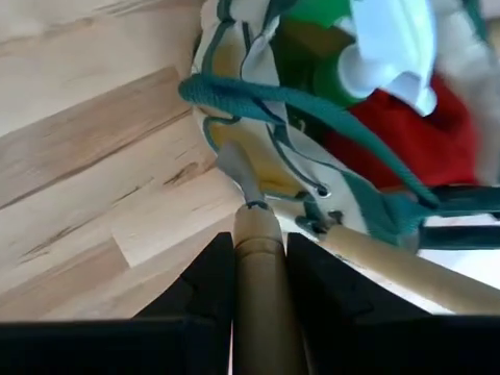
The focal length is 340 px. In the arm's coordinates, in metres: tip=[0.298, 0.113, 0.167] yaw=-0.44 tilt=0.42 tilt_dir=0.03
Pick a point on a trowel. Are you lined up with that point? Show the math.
Trowel: pixel (256, 225)
Spot straight below the gripper: (162, 175)
Gap right in the image ≈ -0.004 m
Gap up in the image ≈ 0.008 m (measured in the arm's xy plane; from this camera angle, the point appears below the landing spot)
Image right, in the arm's axes = (cos(yaw), sin(yaw)) = (cos(-0.44), sin(-0.44)) = (0.905, -0.426)
Image up, in the arm's axes = (-sin(yaw), cos(yaw)) = (0.426, 0.905)
Move = gap right × image right + gap up × image up = -0.004 × (0.905, -0.426) + 0.008 × (0.426, 0.905) = (0.000, 0.009) m
Goal = tip + move = (0.298, 0.113) + (0.000, 0.009) = (0.298, 0.122) m
Distance to move = √(0.000² + 0.009²) = 0.009 m
Lined up (within 0.02 m)? 0.009 < 0.02, so yes
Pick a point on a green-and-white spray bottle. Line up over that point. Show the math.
Green-and-white spray bottle: pixel (381, 47)
Spot straight below the gripper: (162, 175)
Gap right in the image ≈ 0.072 m
Gap up in the image ≈ 0.073 m
Image right, in the arm's axes = (cos(yaw), sin(yaw)) = (cos(-0.44), sin(-0.44)) = (0.905, -0.426)
Image up, in the arm's axes = (-sin(yaw), cos(yaw)) = (0.426, 0.905)
Move = gap right × image right + gap up × image up = 0.072 × (0.905, -0.426) + 0.073 × (0.426, 0.905) = (0.096, 0.035) m
Goal = tip + move = (0.298, 0.113) + (0.096, 0.035) = (0.394, 0.148) m
Distance to move = √(0.096² + 0.035²) = 0.102 m
Lined up before moving (within 0.02 m)? 0.102 ≥ 0.02, so no
